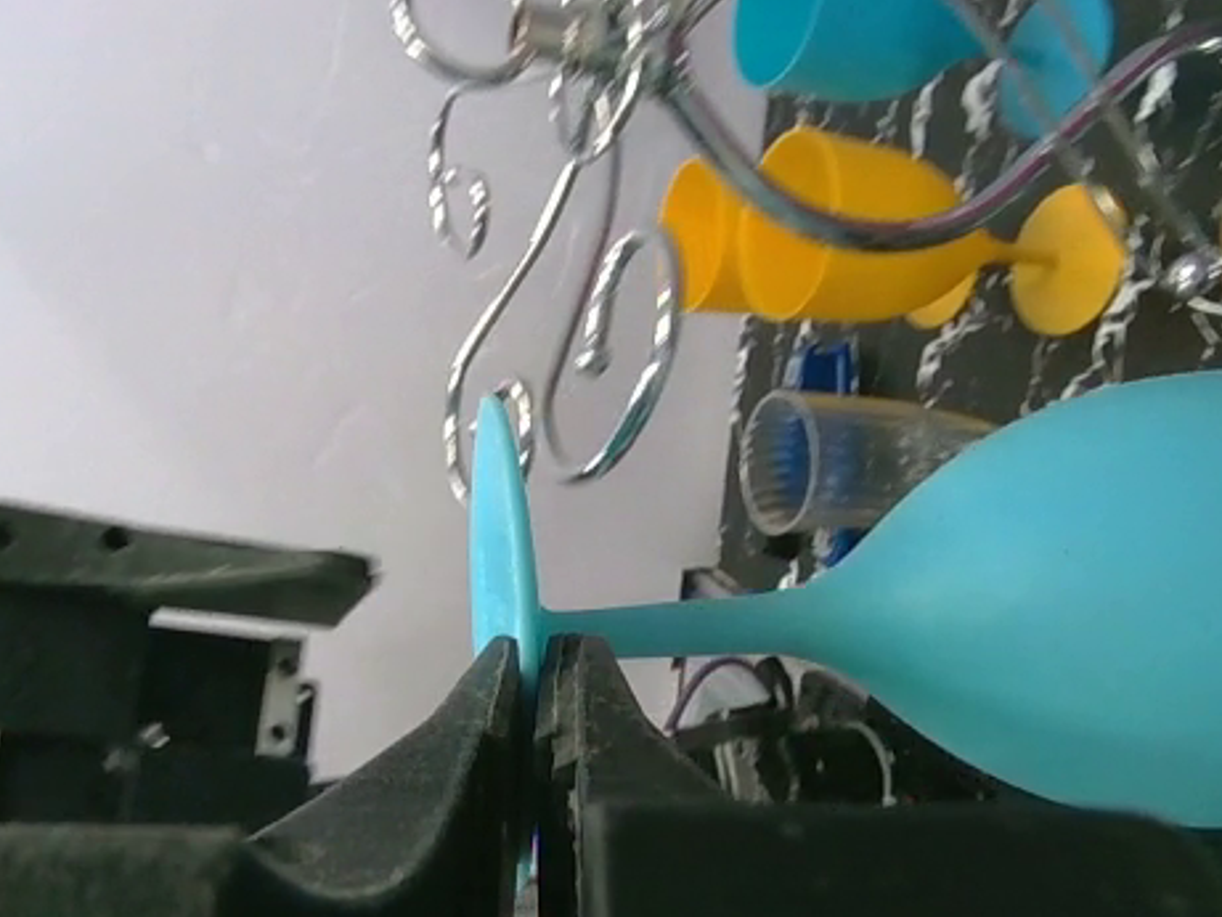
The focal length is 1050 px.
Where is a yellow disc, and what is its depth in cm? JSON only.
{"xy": [1066, 292], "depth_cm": 52.1}
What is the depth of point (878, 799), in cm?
63.8
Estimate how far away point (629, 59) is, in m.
0.244
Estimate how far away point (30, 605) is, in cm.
28.5
